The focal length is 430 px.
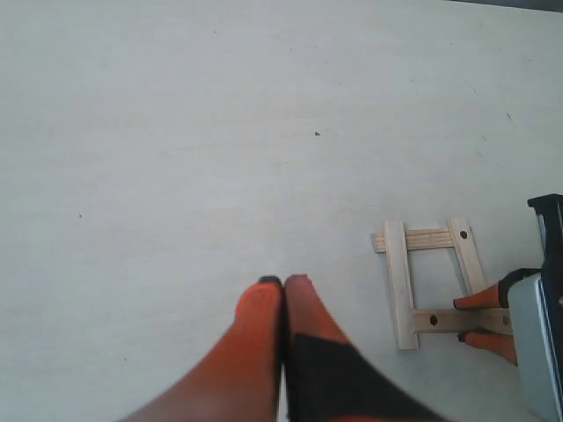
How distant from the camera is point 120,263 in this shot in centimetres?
32.8

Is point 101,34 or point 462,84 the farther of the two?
point 462,84

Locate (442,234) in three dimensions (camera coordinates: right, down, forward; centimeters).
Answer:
(16.0, 4.2, 42.9)

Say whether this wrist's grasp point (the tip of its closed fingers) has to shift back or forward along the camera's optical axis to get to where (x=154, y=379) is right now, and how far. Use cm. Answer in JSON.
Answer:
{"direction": "forward", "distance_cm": 18.5}

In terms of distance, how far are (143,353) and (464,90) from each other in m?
0.458

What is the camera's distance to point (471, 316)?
0.391m

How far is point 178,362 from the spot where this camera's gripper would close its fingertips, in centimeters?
22.6

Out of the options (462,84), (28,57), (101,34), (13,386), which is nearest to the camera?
(13,386)

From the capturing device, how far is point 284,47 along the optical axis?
0.469 m

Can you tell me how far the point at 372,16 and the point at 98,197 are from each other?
0.388 m

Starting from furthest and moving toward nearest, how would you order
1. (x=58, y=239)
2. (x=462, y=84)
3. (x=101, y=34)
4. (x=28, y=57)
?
(x=462, y=84)
(x=101, y=34)
(x=28, y=57)
(x=58, y=239)

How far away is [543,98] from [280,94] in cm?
37.3

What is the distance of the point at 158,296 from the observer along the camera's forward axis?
326mm

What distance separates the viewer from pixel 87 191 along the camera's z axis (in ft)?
1.121

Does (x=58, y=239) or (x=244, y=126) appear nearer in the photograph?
(x=58, y=239)

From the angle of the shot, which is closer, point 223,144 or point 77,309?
point 77,309

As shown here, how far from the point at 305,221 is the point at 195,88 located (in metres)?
0.163

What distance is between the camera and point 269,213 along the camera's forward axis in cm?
38.4

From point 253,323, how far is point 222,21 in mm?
423

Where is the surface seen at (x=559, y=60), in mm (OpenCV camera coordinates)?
(400, -188, 626)

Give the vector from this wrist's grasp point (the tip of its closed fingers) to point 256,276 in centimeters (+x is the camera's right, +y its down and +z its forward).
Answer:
(-2.1, 3.8, 23.7)

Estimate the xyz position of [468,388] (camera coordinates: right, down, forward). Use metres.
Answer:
(0.161, 0.169, 0.375)

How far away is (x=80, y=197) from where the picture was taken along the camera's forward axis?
0.338 metres

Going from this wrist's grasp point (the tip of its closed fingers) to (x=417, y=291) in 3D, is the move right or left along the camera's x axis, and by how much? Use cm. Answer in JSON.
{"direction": "right", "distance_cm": 12.3}

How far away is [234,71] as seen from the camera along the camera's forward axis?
43.4 centimetres

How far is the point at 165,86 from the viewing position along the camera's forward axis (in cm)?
40.2

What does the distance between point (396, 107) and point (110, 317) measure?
356 mm
